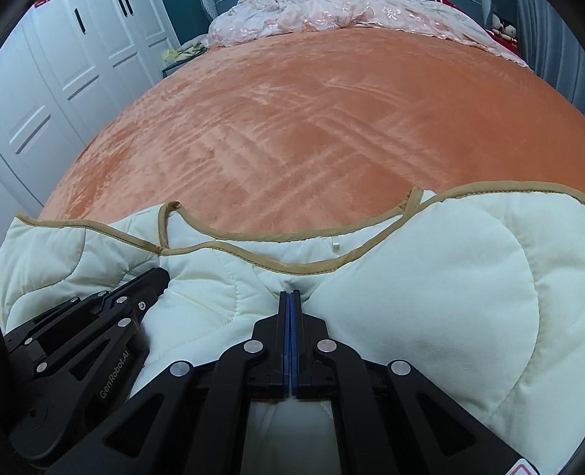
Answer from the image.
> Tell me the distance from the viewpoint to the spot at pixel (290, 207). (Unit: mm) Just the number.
152
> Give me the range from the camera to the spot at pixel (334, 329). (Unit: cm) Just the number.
9.7
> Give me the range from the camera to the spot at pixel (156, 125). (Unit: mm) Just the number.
320
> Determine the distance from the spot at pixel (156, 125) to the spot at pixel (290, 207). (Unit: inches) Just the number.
13.1
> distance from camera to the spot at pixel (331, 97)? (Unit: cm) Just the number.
23.9
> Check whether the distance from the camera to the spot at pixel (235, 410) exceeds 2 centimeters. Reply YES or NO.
YES
